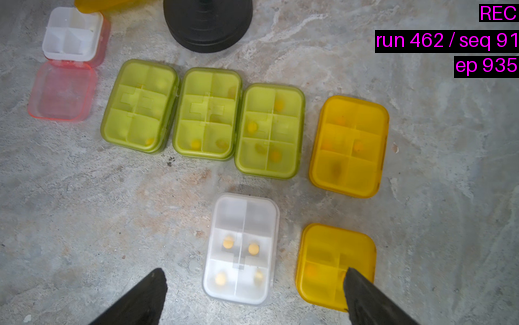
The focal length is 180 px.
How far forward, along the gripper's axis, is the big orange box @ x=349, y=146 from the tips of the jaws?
123 mm.
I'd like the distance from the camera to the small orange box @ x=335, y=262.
179 mm.
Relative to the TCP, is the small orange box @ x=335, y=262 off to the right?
Yes.
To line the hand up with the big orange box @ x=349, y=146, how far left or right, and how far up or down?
Right: 103 mm, then up: 24 mm.
